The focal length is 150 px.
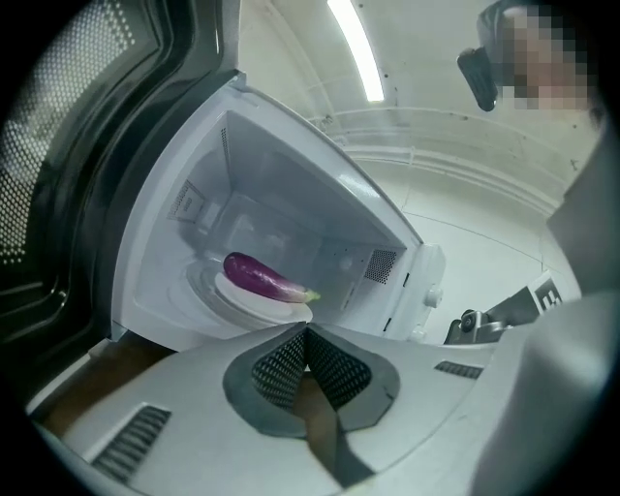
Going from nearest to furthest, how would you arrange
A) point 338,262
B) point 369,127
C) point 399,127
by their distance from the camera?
point 338,262, point 399,127, point 369,127

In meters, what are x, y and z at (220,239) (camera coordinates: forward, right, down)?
(0.312, -0.212, -0.020)

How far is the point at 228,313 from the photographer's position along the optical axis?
5.03 inches

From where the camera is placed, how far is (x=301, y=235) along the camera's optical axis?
39.1 centimetres

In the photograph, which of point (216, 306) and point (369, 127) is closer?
point (216, 306)

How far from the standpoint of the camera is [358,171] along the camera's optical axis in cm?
14.1

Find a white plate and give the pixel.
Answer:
(243, 299)

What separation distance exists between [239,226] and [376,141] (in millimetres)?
2807

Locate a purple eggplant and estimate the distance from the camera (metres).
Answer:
[260,276], 0.196 metres

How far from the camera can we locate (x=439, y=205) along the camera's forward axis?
1.630 meters

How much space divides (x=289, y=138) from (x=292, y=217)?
10.03 inches

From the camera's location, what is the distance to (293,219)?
36.5 centimetres

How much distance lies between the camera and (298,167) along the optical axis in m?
0.135

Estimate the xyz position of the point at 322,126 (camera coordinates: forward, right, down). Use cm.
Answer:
(211.1, 20.4, -212.8)

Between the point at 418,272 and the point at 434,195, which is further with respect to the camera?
the point at 434,195

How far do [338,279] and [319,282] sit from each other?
0.199 feet

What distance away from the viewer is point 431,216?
1.645 meters

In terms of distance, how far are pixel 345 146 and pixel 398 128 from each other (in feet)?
2.983

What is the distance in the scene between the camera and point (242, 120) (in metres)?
0.091
